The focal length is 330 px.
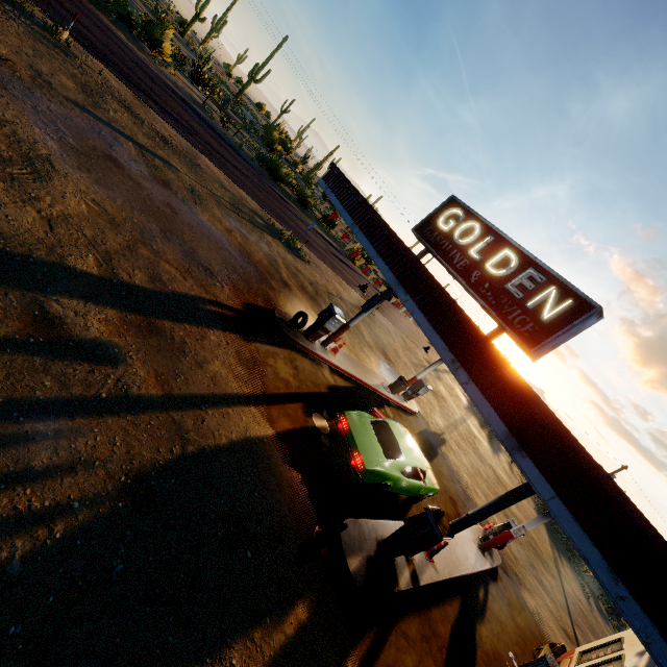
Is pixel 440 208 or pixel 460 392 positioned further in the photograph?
pixel 460 392

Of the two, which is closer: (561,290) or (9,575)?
(9,575)

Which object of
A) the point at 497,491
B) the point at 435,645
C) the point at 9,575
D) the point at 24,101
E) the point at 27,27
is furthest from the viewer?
the point at 497,491

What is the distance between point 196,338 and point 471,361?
5.73m

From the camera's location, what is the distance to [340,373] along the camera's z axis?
1335 centimetres

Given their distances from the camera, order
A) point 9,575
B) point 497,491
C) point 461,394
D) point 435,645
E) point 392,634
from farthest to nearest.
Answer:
point 461,394
point 497,491
point 435,645
point 392,634
point 9,575

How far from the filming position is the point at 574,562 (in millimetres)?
26875

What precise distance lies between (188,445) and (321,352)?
738 cm

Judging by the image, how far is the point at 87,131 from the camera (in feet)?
31.2

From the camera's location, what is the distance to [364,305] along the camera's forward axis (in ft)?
41.1

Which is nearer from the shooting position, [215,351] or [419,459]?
[215,351]

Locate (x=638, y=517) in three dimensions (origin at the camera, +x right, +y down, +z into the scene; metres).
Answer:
(3.27, 1.97, 3.57)

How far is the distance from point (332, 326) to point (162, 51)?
23.6 m

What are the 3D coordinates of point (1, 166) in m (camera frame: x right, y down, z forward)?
(-6.23, -3.14, 6.26)

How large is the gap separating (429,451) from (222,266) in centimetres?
1275

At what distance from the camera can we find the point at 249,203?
59.2 feet

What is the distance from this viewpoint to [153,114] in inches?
582

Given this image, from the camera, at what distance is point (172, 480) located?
4938 millimetres

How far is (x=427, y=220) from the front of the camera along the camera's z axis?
10211 millimetres

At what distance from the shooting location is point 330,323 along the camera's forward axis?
1197 centimetres

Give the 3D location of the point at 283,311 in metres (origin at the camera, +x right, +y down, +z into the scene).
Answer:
(-1.82, -0.82, 12.25)

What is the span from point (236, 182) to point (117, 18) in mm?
14077

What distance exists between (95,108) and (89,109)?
0.50 metres
